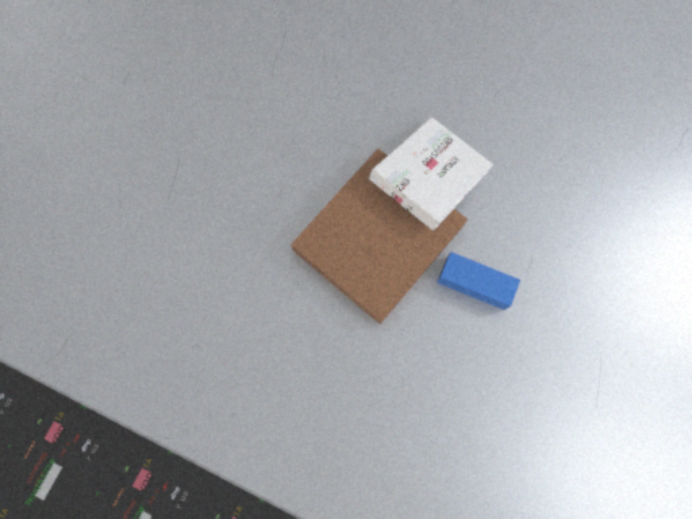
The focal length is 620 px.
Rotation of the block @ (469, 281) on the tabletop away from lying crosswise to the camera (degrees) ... 23
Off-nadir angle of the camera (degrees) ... 13
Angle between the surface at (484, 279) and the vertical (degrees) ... 90
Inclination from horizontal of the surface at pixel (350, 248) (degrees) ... 0
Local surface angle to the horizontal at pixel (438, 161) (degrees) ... 24
